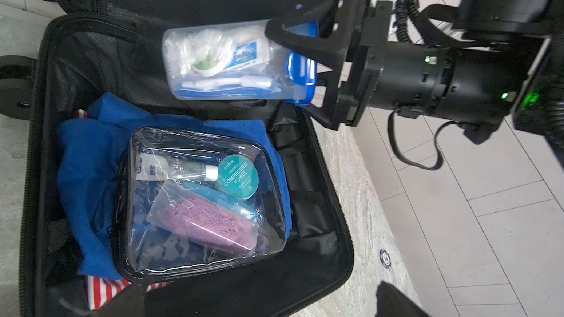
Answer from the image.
Report the distance the blue lid at pixel (298,69) lies ahead of the fingertips along the gripper's heading.
A. 0.082 metres
B. 0.157 metres
B
Report the distance the striped cloth at pixel (103,292) lies ahead of the fingertips along the gripper's heading.
A. 0.155 metres
B. 0.074 metres
B
Report the distance the blue cloth at pixel (88,157) lies ahead of the fingertips along the gripper's heading.
A. 0.244 metres
B. 0.144 metres
C. 0.084 metres
B
